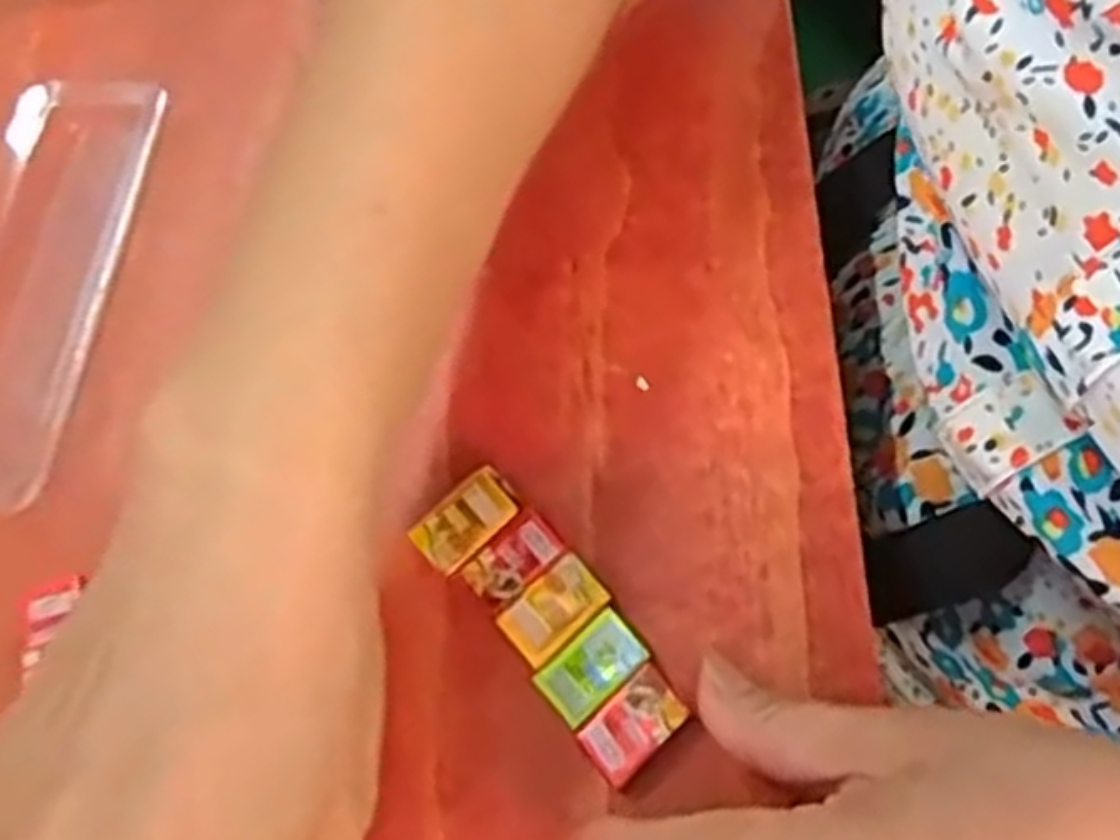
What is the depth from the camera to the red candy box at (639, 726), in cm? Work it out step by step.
Edge pixels: (593, 766), (672, 687)
True size across the view ≈ 2.7 cm
Size in pixels = √((672 - 593)² + (766 - 687)²) = 112 px
Focal length ≈ 1140 px
Distance = focal length × true size / size in pixels = 1140 × 2.7 / 112 = 27.5 cm
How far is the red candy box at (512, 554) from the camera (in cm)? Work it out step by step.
Edge pixels: (476, 596), (550, 526)
True size across the view ≈ 2.7 cm
Size in pixels = √((550 - 476)² + (596 - 526)²) = 102 px
Distance = focal length × true size / size in pixels = 1140 × 2.7 / 102 = 30.2 cm
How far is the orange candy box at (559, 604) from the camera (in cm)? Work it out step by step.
Edge pixels: (512, 646), (592, 572)
True size across the view ≈ 2.8 cm
Size in pixels = √((592 - 512)² + (646 - 572)²) = 109 px
Distance = focal length × true size / size in pixels = 1140 × 2.8 / 109 = 29.3 cm
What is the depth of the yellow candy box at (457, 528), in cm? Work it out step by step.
Edge pixels: (425, 559), (507, 482)
True size across the view ≈ 3.0 cm
Size in pixels = √((507 - 425)² + (559 - 482)²) = 112 px
Distance = focal length × true size / size in pixels = 1140 × 3.0 / 112 = 30.5 cm
